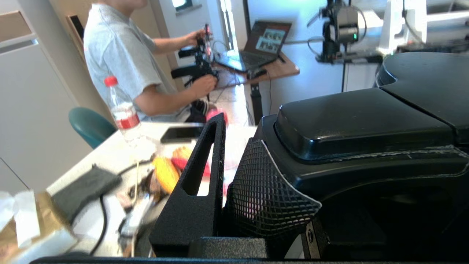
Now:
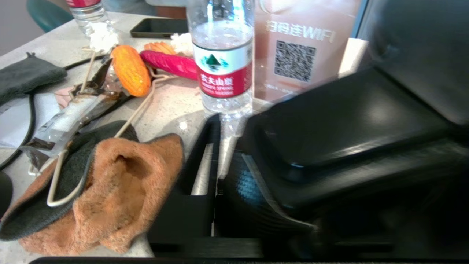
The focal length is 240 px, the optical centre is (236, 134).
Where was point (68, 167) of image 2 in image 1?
[138, 249]
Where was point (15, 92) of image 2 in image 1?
[91, 197]
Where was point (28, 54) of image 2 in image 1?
[92, 165]
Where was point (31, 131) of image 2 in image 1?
[105, 225]
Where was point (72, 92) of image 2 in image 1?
[128, 194]
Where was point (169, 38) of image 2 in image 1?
[188, 142]
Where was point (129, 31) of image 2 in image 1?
[160, 139]
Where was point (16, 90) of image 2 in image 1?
[92, 196]
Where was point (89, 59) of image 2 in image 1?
[134, 165]
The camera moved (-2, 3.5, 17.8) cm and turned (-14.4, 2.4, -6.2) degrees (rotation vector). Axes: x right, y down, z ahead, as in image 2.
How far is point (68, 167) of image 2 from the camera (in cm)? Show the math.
In image 1: (138, 249)
Lens distortion: small
With the camera's turn undone = (138, 249) rotated by (14.4, -2.4, 6.2) degrees = (126, 172)
Shift in x = 126 - 68 = 58 px
Pixels from centre = 126 - 236 = -110 px
Depth = (focal length * move right - pixels from centre * move ahead) / shift = (240 * (-2) - (-110) * 17.8) / 58 = (-480 - (-1958)) / 58 = 1478 / 58 = 25.5 cm
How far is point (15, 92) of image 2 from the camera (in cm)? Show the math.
In image 1: (91, 197)
Lens distortion: small
With the camera's turn undone = (91, 197) rotated by (14.4, -2.4, 6.2) degrees = (78, 120)
Shift in x = 78 - 15 = 63 px
Pixels from centre = 78 - 236 = -158 px
Depth = (focal length * move right - pixels from centre * move ahead) / shift = (240 * (-2) - (-158) * 17.8) / 63 = (-480 - (-2812.4)) / 63 = 2332.4 / 63 = 37.0 cm
